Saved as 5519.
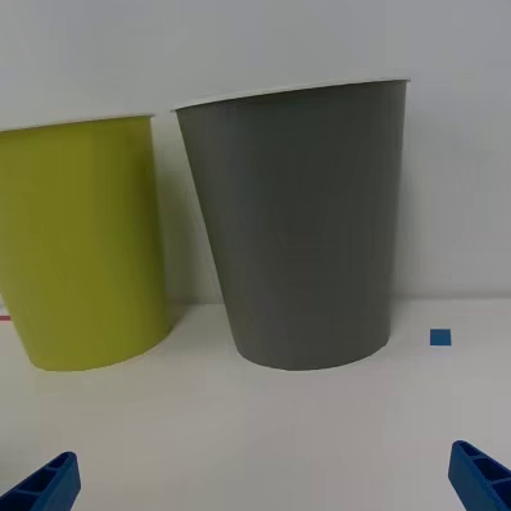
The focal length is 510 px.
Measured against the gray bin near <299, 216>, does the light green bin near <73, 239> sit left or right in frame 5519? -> left
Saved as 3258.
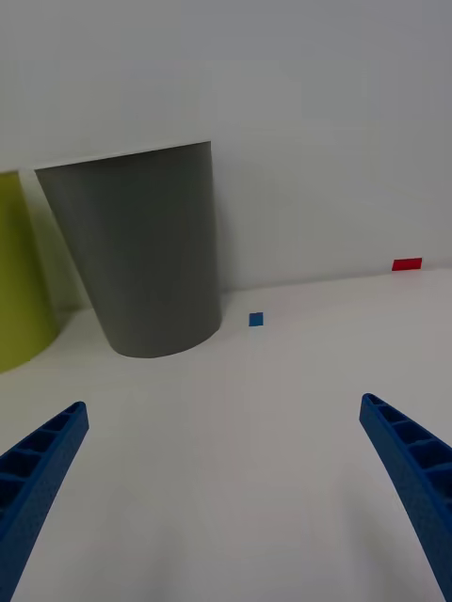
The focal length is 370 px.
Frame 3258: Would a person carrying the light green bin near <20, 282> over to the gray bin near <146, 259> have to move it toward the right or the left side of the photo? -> right
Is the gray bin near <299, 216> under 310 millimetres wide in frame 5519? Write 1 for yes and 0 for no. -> 1
